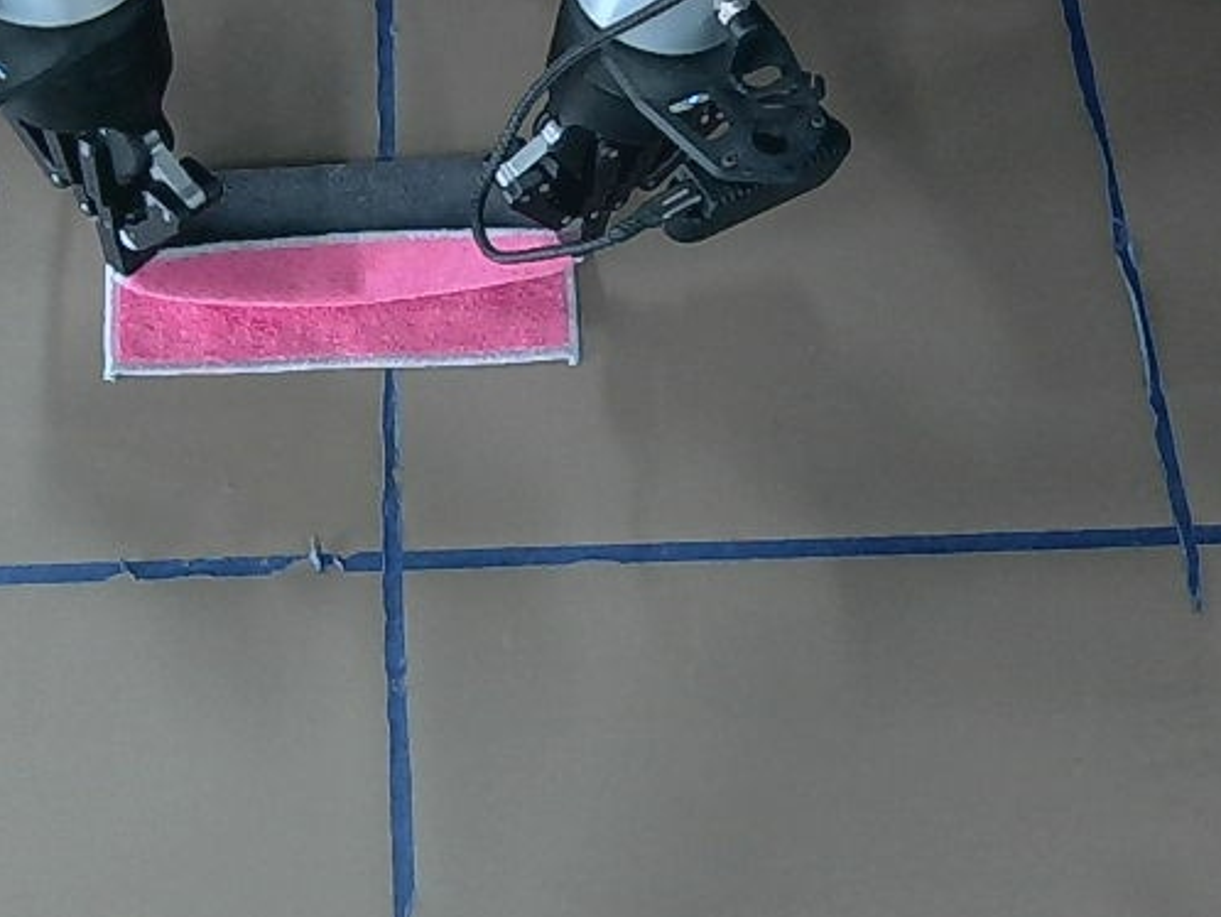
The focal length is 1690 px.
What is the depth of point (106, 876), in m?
0.77
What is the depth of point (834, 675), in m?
0.82
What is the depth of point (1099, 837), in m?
0.79
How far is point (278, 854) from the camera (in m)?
0.78
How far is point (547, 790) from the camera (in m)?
0.79
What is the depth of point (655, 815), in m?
0.79
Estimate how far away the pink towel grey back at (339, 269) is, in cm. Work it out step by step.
Edge pixels: (337, 161), (341, 377)
True size ≈ 11.8 cm
Size in pixels = √((341 - 337)² + (377 - 161)²) = 216 px
Distance = focal length × true size / size in pixels = 1690 × 11.8 / 216 = 92.3 cm
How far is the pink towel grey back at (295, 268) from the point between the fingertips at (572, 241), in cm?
14.3
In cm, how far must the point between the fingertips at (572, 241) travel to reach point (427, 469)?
13.7
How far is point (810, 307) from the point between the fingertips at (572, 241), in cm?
13.9
